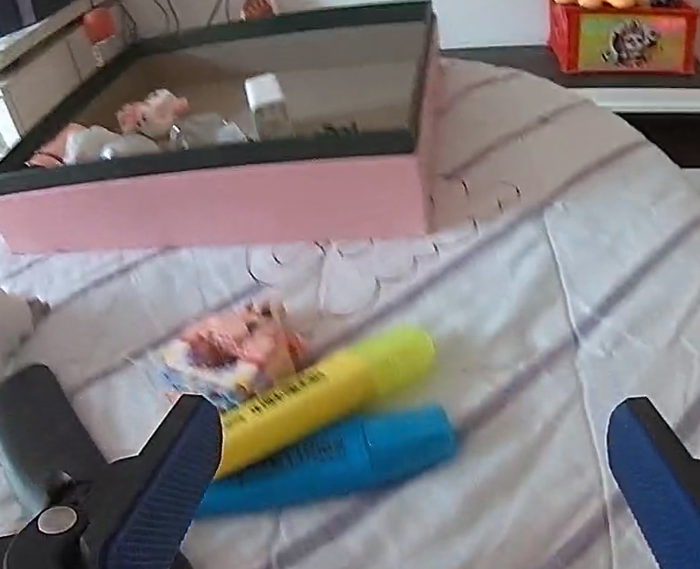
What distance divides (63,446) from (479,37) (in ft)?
4.460

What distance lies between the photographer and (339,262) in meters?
0.275

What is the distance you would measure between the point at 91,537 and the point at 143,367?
7.21 inches

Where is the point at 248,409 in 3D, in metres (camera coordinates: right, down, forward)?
(-0.036, 0.043, 0.191)

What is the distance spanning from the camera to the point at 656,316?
0.210m

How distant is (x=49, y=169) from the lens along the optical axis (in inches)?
11.48

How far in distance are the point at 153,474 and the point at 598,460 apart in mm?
145

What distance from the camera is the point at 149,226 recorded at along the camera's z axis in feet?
0.995

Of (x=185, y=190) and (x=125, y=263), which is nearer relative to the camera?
(x=185, y=190)

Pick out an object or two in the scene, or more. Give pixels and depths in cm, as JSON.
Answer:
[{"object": "pink box", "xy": [212, 202], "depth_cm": 28.5}, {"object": "yellow highlighter", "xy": [331, 385], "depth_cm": 19.4}, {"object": "black oblong case", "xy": [43, 435], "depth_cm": 20.7}, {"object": "blue highlighter", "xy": [340, 458], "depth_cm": 18.0}, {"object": "pink toy", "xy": [240, 348], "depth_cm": 21.6}]

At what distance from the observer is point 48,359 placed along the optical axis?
0.845ft

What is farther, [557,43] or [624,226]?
[557,43]

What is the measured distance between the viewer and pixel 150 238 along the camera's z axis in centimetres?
30.9

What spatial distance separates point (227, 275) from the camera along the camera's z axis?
28.3cm

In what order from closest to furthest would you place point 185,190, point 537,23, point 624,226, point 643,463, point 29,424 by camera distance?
point 643,463 < point 29,424 < point 624,226 < point 185,190 < point 537,23

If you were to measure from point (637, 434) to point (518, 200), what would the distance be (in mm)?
207

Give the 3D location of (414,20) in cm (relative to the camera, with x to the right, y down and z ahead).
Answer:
(4.9, -21.5, 42.4)

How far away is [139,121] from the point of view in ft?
1.313
